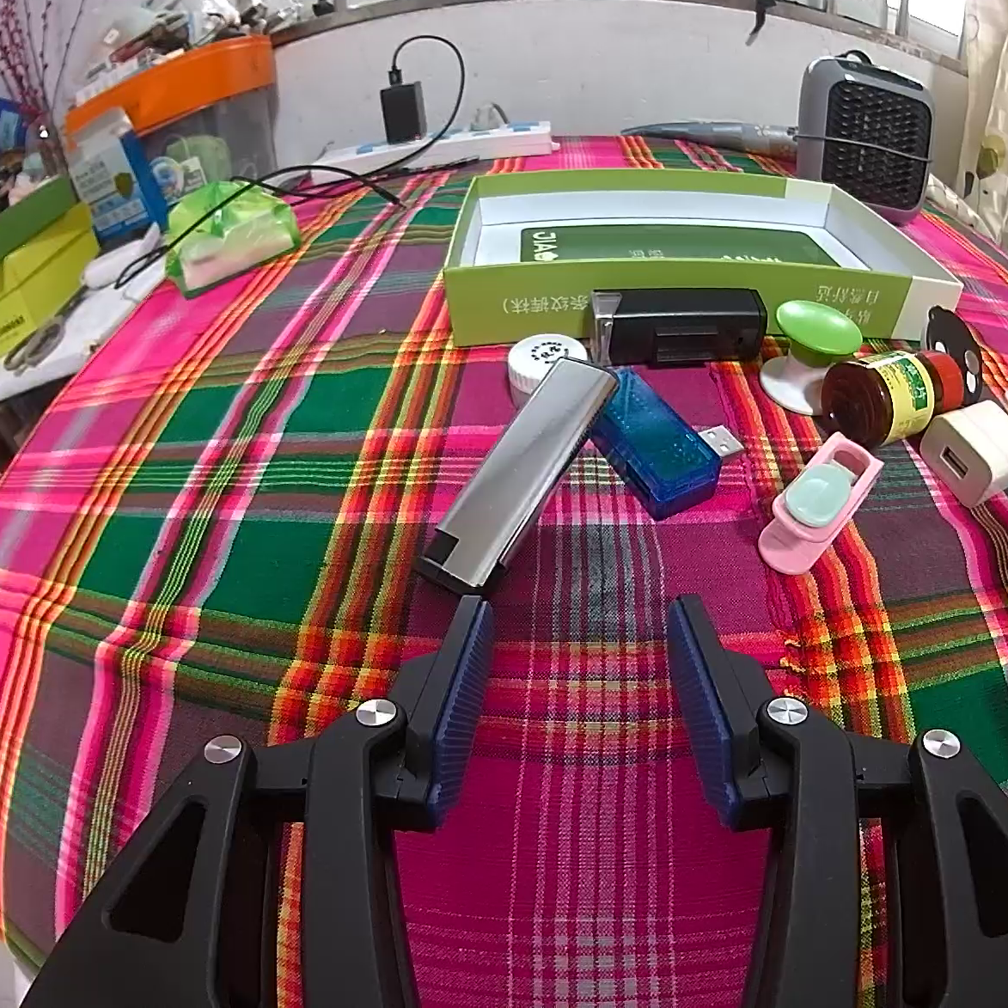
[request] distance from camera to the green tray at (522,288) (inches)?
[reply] about 7.5 in
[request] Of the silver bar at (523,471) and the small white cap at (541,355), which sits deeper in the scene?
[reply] the small white cap
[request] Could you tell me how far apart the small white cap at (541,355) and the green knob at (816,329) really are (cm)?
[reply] about 9.6 cm
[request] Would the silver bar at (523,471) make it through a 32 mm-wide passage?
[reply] yes
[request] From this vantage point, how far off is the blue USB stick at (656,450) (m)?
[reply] about 0.149 m
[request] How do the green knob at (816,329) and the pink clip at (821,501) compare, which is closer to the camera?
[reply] the pink clip
